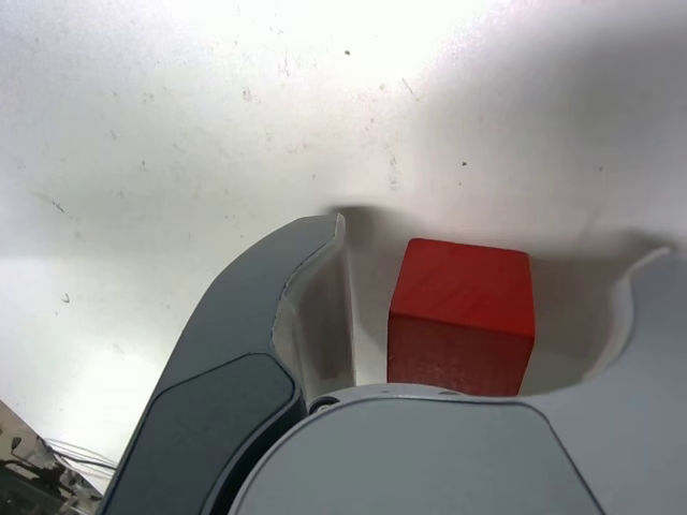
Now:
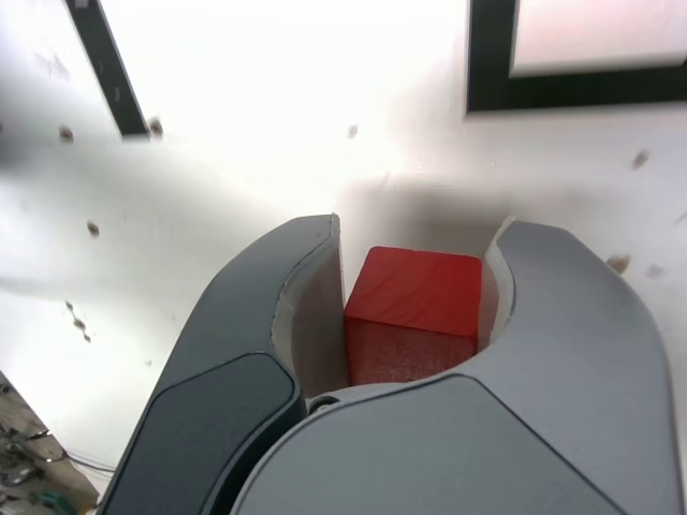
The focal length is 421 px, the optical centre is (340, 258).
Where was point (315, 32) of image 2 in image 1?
out of view
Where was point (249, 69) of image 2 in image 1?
out of view
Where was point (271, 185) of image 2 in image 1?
out of view
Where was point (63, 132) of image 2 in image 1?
out of view
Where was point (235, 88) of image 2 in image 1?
out of view
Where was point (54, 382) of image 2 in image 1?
out of view
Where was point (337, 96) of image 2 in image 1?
out of view
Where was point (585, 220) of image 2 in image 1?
out of view
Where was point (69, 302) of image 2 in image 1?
out of view
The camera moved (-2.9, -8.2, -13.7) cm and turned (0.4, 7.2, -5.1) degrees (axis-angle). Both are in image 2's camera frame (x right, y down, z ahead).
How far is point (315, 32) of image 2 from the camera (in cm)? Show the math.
Same point in image 1: out of view, so can't triangulate
Depth by eye ≈ 18.3 cm
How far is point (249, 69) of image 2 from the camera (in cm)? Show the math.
Same point in image 1: out of view, so can't triangulate
Depth by eye ≈ 19.9 cm
